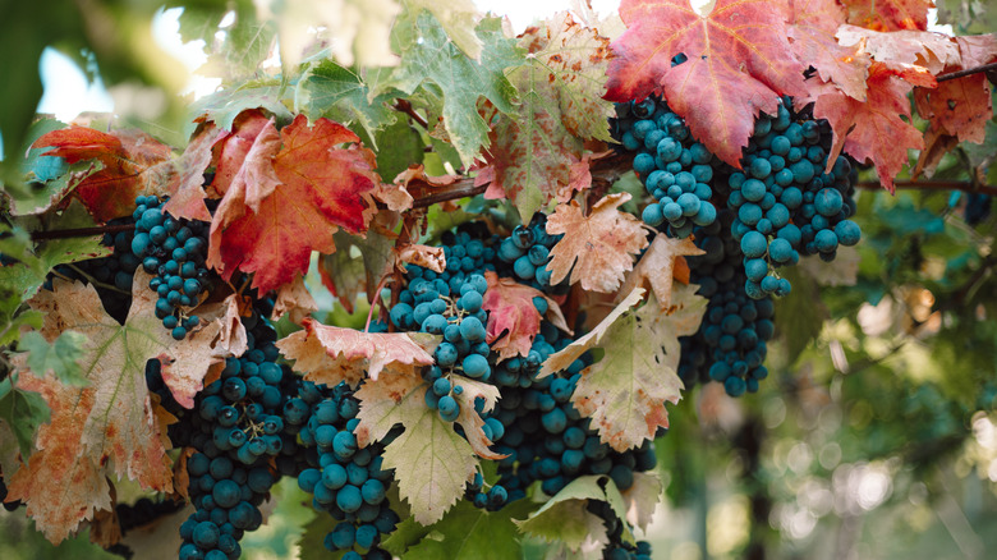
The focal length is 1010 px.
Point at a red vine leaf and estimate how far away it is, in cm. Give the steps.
Pixel: (294, 205)
Endpoints: (224, 278), (358, 138)
Apparent size = √((358 - 224)² + (278 - 138)²) = 194 px
Real size ≈ 13.7 cm
Depth = focal length × real size / apparent size = 1010 × 13.7 / 194 = 71.3 cm
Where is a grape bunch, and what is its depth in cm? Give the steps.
Pixel: (789, 197)
Endpoints: (776, 294), (802, 110)
Apparent size = √((802 - 776)² + (294 - 110)²) = 186 px
Real size ≈ 13.1 cm
Depth = focal length × real size / apparent size = 1010 × 13.1 / 186 = 71.1 cm
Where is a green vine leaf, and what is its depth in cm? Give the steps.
Pixel: (417, 449)
Endpoints: (370, 382), (454, 501)
Apparent size = √((454 - 370)² + (501 - 382)²) = 146 px
Real size ≈ 10.0 cm
Depth = focal length × real size / apparent size = 1010 × 10.0 / 146 = 69.2 cm
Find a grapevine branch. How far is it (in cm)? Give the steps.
Pixel: (598, 180)
Endpoints: (31, 234), (989, 188)
Apparent size = √((989 - 31)² + (234 - 188)²) = 959 px
Real size ≈ 73.6 cm
Depth = focal length × real size / apparent size = 1010 × 73.6 / 959 = 77.5 cm
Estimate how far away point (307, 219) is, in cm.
71.7
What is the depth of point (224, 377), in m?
0.709
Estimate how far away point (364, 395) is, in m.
0.696
